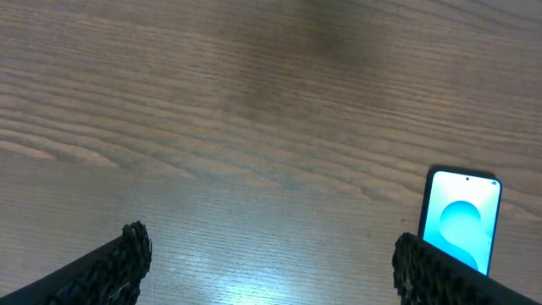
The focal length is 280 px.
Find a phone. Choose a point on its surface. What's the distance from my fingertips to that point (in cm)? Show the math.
Where the fingertips would meet: at (270, 250), depth ~ 9.5 cm
Phone: at (463, 191), depth ~ 27.5 cm
Forward = object depth - fingertip depth = 27.5 - 9.5 = 18.0 cm
Right of the fingertips ~ 19.3 cm
Down from the fingertips ~ 0.5 cm
Straight-line distance = sqrt(forward**2 + right**2 + down**2) = sqrt(18.0**2 + 19.3**2 + 0.5**2) = 26.4 cm
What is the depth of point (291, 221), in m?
0.27
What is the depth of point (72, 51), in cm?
26.3
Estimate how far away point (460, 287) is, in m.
0.07
